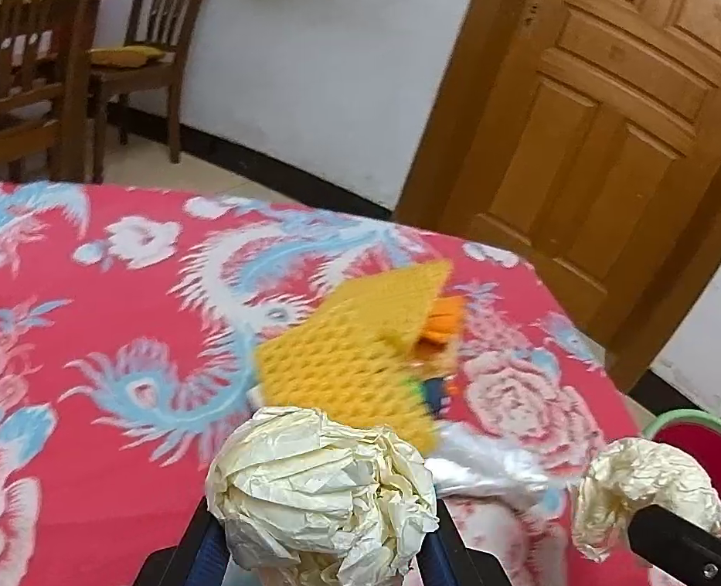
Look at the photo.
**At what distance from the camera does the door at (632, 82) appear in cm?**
124.3 centimeters.

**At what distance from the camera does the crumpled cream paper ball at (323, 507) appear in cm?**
8.5 centimeters.

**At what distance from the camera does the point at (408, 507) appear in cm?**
9.7 centimeters.

